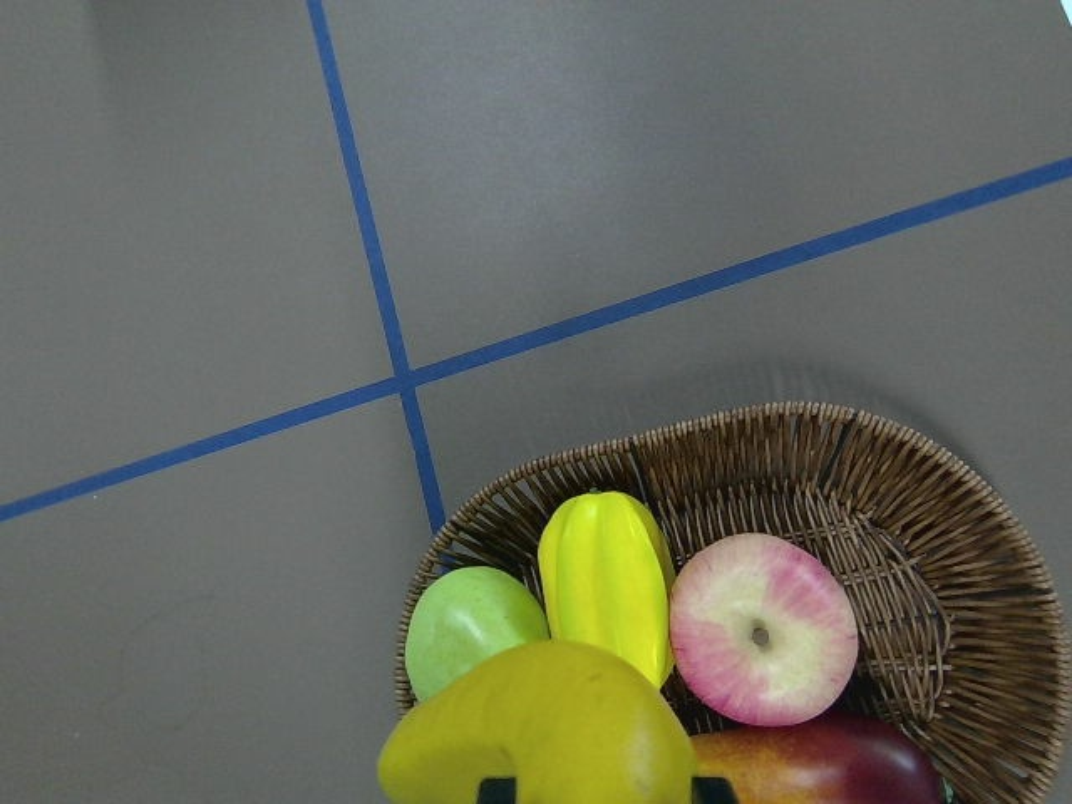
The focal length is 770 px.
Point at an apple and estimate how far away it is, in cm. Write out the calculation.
Position in the image: (764, 640)
Edge pixels: (763, 535), (763, 724)
Span in pixels = 724 - 535 = 189 px
True span ~ 8.0 cm
Depth = focal length * true span / span in pixels = 770 * 8.0 / 189 = 32.6 cm
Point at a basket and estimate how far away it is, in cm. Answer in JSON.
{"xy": [962, 665], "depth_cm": 36.2}
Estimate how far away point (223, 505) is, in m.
0.483
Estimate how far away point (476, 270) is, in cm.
46.2
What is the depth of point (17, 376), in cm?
53.0
